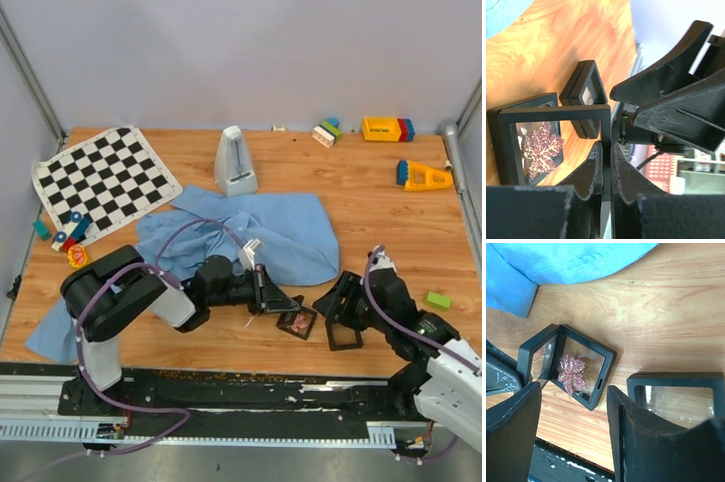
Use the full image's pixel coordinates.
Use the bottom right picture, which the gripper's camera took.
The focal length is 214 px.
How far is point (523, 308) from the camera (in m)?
0.252
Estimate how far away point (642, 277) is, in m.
0.176
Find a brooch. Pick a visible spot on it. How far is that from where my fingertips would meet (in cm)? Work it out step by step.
Where the fingertips would meet: pixel (572, 387), depth ≈ 14.9 cm
Brooch: pixel (572, 373), depth ≈ 22.5 cm
Ahead = object depth − fingertip depth = 22.5 − 14.9 = 7.6 cm
Right of the fingertips ≈ -0.3 cm
Down from the fingertips ≈ -0.5 cm
Distance = √(ahead² + right² + down²) = √(7.6² + (-0.3)² + (-0.5)²) = 7.6 cm
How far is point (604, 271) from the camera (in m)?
0.185
